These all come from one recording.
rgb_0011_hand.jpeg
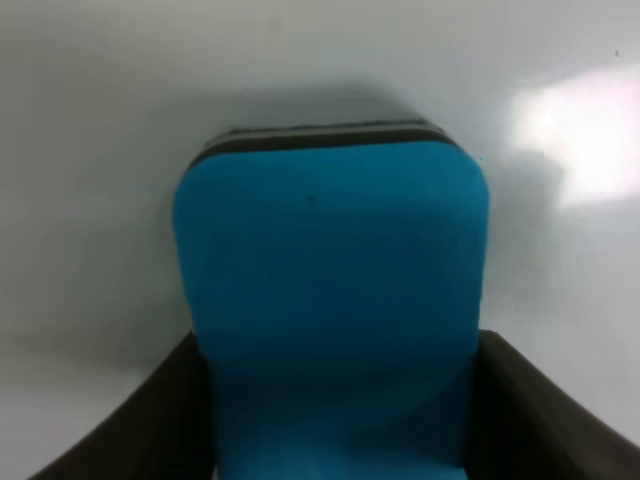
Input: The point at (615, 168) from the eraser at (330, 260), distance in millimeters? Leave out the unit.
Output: 67
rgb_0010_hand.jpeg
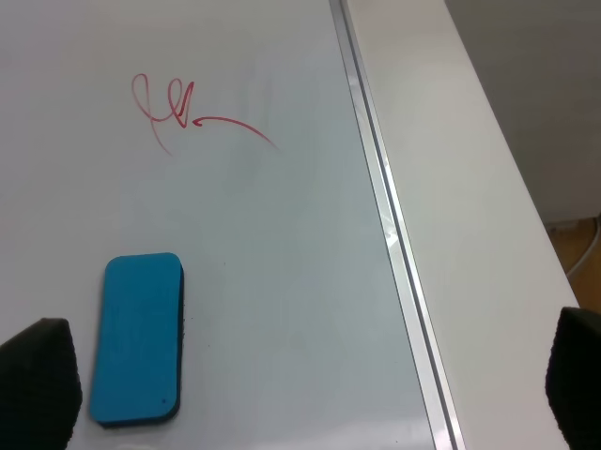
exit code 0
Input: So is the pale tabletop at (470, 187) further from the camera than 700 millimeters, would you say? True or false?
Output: false
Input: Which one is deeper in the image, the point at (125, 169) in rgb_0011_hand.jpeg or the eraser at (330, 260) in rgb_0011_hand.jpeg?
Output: point at (125, 169) in rgb_0011_hand.jpeg
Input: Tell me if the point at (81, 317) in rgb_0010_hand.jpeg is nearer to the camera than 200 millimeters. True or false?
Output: false
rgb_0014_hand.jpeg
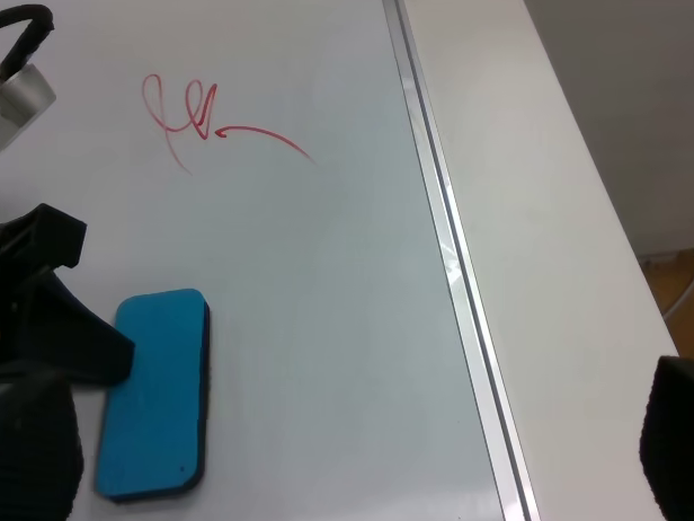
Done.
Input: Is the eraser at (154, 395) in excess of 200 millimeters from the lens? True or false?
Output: true
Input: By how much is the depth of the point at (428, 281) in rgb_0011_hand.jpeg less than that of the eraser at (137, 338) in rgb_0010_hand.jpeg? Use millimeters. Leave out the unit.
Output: 276
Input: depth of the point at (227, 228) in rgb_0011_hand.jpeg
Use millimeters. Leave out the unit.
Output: 106
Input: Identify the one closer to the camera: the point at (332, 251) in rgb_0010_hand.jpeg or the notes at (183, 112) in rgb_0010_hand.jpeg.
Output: point at (332, 251) in rgb_0010_hand.jpeg
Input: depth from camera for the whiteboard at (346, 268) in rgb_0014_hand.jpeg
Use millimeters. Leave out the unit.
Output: 452
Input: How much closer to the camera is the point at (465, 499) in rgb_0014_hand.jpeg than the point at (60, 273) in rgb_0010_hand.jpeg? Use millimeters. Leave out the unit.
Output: 70
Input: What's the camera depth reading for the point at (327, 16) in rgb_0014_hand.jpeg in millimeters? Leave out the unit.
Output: 610
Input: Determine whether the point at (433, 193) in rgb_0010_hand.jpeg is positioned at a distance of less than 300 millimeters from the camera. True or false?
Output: false
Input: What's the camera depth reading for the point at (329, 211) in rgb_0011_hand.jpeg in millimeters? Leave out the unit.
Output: 106
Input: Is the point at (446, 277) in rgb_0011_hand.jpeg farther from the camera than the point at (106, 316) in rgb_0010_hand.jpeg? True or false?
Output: false
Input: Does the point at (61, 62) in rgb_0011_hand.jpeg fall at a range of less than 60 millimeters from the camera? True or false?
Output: false
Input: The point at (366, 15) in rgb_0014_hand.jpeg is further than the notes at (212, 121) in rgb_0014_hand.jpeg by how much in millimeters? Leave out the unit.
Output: 80
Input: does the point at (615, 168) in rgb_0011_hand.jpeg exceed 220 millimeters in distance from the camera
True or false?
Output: false
